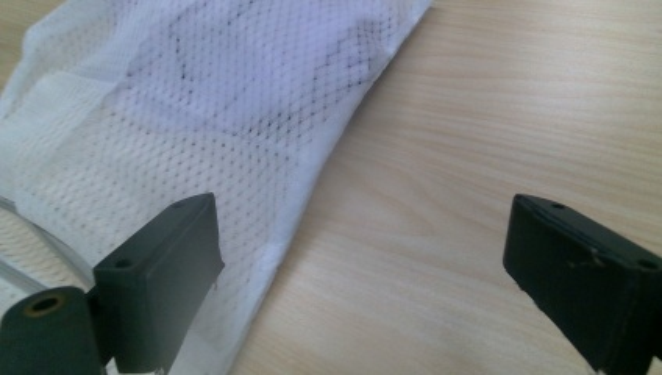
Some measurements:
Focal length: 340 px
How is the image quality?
Slightly soft and grainy
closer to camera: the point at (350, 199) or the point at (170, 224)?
The point at (170, 224).
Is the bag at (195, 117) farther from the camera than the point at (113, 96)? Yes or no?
No.
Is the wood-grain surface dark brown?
No, the wood-grain surface is a light beige.
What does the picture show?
A white mesh bag lies on a light wood-grain surface, with the gripper's two dark jaws in the foreground.
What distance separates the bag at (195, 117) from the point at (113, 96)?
About 0.083 m.
